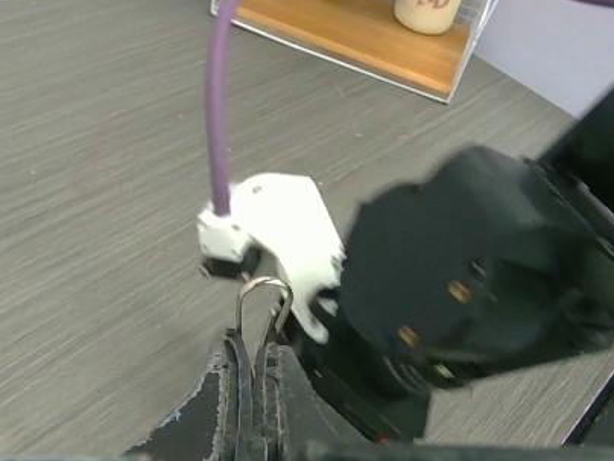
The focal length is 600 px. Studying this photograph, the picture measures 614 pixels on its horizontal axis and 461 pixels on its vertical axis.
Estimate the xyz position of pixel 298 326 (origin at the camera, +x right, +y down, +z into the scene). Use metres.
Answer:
(-0.004, 0.044, 0.272)

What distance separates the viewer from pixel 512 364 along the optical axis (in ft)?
0.775

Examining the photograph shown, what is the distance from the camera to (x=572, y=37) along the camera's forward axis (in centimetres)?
76.9

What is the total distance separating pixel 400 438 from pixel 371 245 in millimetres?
134

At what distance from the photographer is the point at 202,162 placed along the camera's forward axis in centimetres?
54.2

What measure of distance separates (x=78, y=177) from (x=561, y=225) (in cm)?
41.4

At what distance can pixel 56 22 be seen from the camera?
25.48 inches

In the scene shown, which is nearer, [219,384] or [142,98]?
[219,384]

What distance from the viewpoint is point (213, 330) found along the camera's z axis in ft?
1.377

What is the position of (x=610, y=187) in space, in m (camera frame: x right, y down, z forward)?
(0.100, -0.014, 0.206)

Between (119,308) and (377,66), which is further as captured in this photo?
(377,66)

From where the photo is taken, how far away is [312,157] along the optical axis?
0.585m

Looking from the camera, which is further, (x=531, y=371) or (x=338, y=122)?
(x=338, y=122)

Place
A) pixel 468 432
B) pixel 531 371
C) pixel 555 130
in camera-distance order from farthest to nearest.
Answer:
pixel 555 130, pixel 531 371, pixel 468 432

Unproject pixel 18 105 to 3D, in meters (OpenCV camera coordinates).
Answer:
(-0.263, -0.114, 0.538)

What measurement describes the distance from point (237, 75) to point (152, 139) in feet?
0.496

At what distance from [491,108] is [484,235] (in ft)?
1.987

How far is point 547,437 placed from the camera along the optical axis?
1.393ft

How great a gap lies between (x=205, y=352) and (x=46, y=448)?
0.392ft

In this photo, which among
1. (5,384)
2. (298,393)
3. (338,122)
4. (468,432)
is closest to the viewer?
(298,393)

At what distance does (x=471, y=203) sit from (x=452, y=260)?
0.057ft

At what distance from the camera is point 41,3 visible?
66.7 centimetres

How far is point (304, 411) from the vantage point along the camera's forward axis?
0.093 meters
